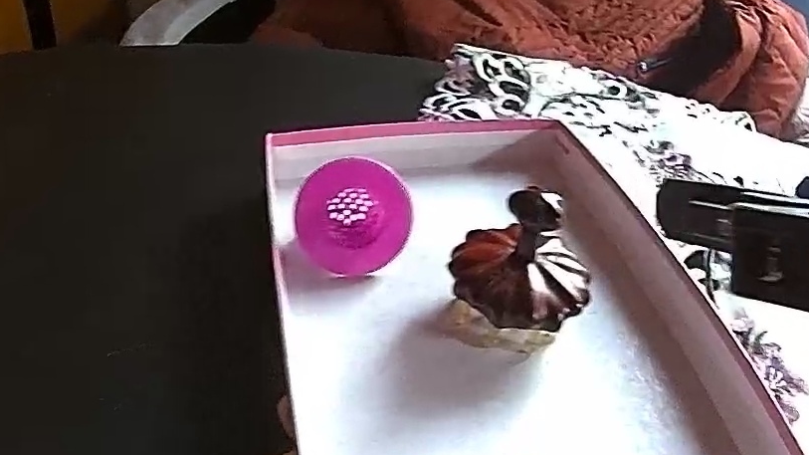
narrower than 20 mm, the magenta disc?
Answer: No.
quick check: the brown blanket or the pink-rimmed white cardboard tray closer to cam?
Answer: The pink-rimmed white cardboard tray is nearer the lens.
How far is the magenta disc at pixel 350,211 located from the pink-rimmed white cardboard tray at pixel 433,444?
Answer: 121 mm
Say the depth of the magenta disc.
Answer: The depth is 293 mm.
